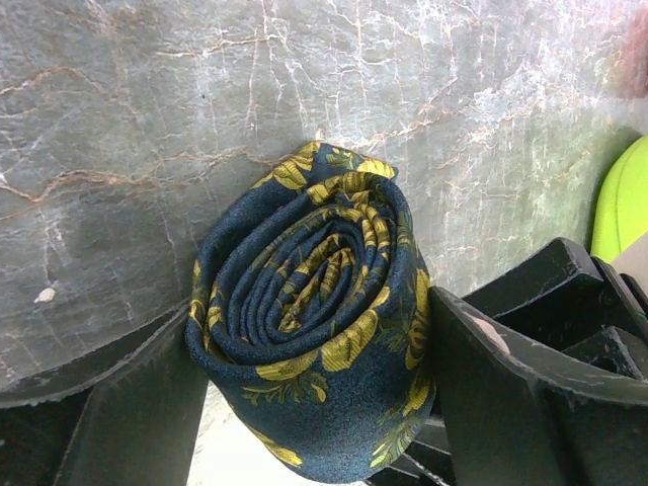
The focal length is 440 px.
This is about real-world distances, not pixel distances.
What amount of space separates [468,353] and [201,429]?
0.108 m

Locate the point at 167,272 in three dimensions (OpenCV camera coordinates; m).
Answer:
(-0.050, 0.010, 0.140)

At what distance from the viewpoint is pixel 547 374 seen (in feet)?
0.255

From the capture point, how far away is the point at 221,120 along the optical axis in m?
0.141

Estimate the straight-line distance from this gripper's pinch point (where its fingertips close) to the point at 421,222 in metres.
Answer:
0.104

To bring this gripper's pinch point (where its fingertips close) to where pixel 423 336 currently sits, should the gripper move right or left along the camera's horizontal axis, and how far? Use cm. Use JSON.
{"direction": "right", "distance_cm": 3.0}

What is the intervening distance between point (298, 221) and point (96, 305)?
0.064 meters

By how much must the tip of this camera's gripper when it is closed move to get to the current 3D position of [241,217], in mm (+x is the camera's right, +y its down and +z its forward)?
(-25, -27, -9)

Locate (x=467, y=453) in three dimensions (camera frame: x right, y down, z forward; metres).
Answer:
(0.035, 0.052, 0.107)

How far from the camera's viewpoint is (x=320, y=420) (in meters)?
0.111

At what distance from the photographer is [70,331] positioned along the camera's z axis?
0.123 meters

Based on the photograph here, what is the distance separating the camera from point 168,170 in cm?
13.3

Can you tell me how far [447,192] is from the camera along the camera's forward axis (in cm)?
24.4

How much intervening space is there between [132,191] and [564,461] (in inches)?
4.74

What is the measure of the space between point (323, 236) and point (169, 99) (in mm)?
60

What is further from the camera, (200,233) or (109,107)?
(200,233)

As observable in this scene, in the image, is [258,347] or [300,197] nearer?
[258,347]

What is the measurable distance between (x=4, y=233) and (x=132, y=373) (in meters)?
0.056

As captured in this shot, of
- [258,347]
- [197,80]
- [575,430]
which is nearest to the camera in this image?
[575,430]

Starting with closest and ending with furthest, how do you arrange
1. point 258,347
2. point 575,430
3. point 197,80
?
point 575,430 → point 258,347 → point 197,80

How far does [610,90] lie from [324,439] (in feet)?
1.428

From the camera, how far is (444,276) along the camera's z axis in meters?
0.262

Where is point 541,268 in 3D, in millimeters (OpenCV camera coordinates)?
(76, 9, 151)

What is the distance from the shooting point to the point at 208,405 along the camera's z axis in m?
0.162

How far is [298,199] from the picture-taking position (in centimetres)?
13.8

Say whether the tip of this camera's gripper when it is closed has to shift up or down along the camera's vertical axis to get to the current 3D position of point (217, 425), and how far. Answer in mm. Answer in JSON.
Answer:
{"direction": "down", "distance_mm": 51}
